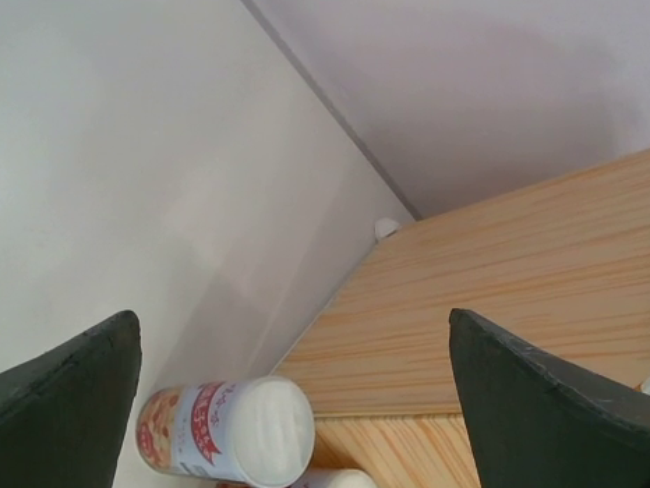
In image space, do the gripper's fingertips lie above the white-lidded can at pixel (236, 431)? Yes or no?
yes
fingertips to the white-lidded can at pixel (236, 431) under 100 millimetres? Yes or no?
no
